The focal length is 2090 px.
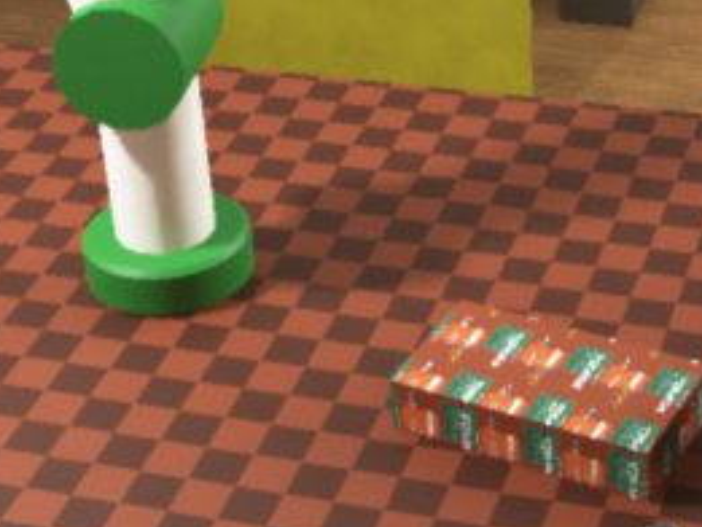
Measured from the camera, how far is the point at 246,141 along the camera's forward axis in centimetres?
151.2

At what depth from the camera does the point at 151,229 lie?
1317 mm

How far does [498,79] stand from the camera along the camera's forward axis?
9.311 feet

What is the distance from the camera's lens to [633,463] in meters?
1.133

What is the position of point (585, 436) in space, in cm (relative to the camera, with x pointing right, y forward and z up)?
(12.8, 114.1, -9.5)

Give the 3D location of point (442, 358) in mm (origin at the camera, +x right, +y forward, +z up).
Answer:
(53, 1208, -55)

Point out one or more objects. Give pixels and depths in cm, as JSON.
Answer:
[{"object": "box", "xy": [552, 399], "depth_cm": 116.8}]

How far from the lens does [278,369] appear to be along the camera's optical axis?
1.272 meters

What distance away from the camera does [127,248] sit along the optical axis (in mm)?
1333

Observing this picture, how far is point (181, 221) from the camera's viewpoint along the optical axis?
4.318 ft

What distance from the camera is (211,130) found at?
1.529m
